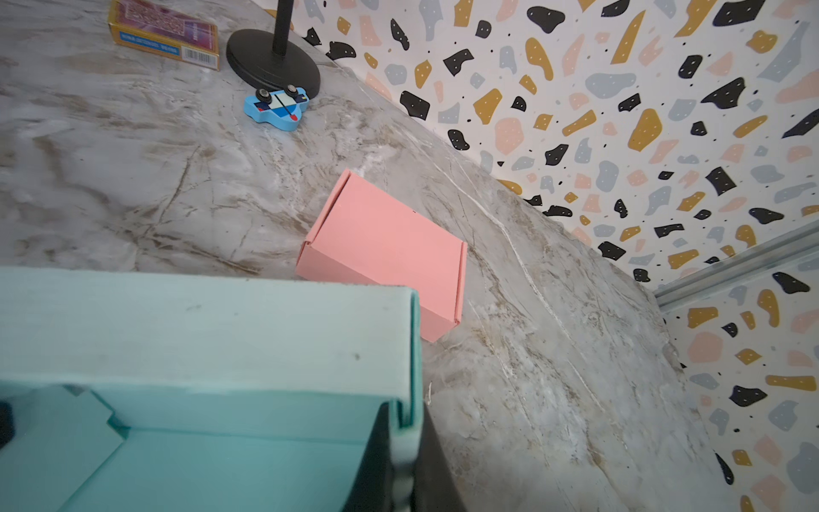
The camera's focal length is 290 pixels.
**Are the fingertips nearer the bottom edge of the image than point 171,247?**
Yes.

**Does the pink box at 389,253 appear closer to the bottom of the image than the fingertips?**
No.

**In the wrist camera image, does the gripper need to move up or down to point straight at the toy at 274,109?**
Up.

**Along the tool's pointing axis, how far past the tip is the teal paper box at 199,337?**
About 0.8 cm.

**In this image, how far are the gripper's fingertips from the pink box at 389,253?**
About 17.8 cm.

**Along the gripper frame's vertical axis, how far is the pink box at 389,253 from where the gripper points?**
Down by 3.2 cm.

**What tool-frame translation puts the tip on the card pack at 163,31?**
Left by 24.7 cm; up by 14.7 cm; forward by 30.8 cm.

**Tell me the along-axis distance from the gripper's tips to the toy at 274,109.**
About 29.6 cm.

